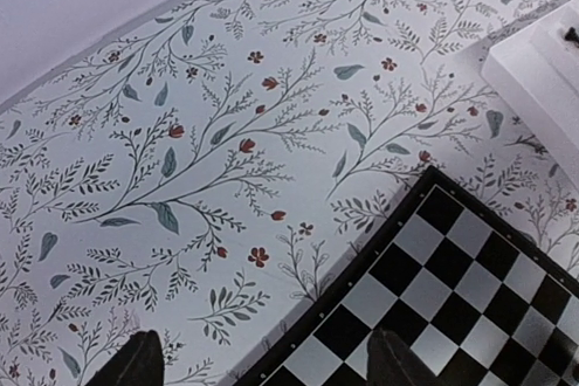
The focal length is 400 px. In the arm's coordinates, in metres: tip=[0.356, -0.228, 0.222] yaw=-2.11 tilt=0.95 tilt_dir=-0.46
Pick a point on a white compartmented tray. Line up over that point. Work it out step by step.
White compartmented tray: at (566, 91)
Spot straight below the gripper: (292, 351)
Offset right in the image ≈ 0.318 m
Offset up in the image ≈ 0.229 m
Image right, in the arm's axes = (cos(yaw), sin(yaw)) = (cos(-2.11), sin(-2.11)) = (-0.513, -0.858)
Image up, in the arm's axes = (-sin(yaw), cos(yaw)) = (0.858, -0.513)
Move = offset right * image right + offset up * image up = 0.318 * (-0.513, -0.858) + 0.229 * (0.858, -0.513) = (0.033, -0.390) m
New position = tip + move = (0.356, -0.228) + (0.033, -0.390) = (0.389, -0.618) m
Distance to move = sqrt(0.033^2 + (-0.390)^2) = 0.391 m
Already lined up (within 0.02 m)? 0.391 >= 0.02, so no
